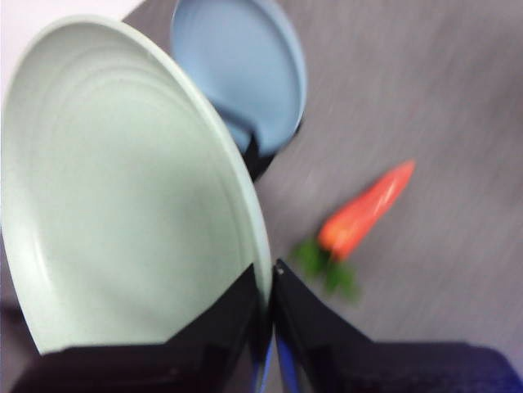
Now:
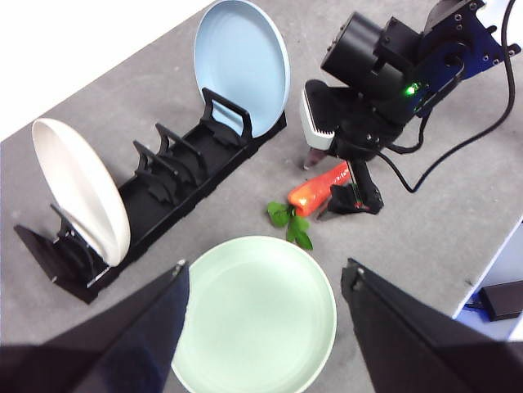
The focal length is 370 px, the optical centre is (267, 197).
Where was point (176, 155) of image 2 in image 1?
hidden
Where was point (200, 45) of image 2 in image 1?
[179, 38]
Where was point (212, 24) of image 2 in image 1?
[192, 9]
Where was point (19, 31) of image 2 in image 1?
out of view
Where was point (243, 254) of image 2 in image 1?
hidden
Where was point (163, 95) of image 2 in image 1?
hidden
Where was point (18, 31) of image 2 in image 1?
out of view
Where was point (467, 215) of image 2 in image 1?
out of view
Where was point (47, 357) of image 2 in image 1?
on the gripper
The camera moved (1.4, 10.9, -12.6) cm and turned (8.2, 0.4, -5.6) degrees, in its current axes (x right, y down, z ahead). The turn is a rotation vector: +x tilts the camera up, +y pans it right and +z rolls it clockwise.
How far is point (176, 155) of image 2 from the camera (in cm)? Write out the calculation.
Match in image 1: hidden, so can't triangulate
Depth ~ 60.5 cm
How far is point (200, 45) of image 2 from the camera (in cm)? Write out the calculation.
Match in image 1: (179, 38)
Lens distortion: small
Without the rotation = (179, 38) rotated by (-8.2, -0.4, 5.6) degrees = (193, 90)
Shift in y = 90 - 45 = 45 px
Pixels from centre = 90 - 197 = -107 px
Depth = (focal length * move down - pixels from centre * move ahead) / shift = (370 * 10.9 - (-107) * (-12.6)) / 45 = (4033 - 1348.2) / 45 = 2684.8 / 45 = 59.7 cm
